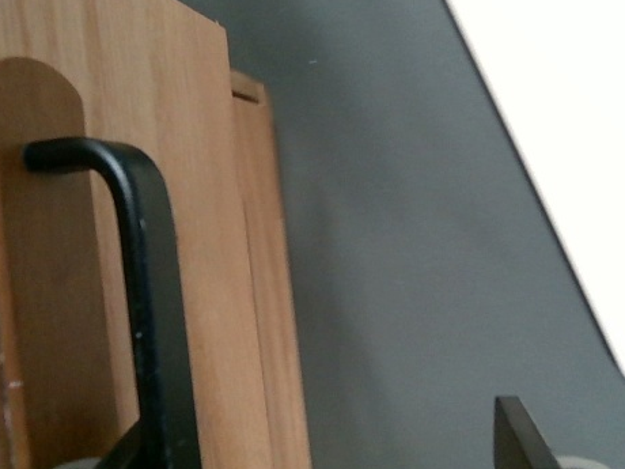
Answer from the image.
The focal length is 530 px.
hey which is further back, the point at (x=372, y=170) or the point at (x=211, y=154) point at (x=372, y=170)
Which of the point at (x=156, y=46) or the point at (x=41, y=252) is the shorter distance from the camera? point at (x=41, y=252)
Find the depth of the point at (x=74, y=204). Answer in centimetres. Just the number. 15.6
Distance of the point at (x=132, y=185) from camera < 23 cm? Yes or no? Yes.
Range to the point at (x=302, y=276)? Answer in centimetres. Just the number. 40.9
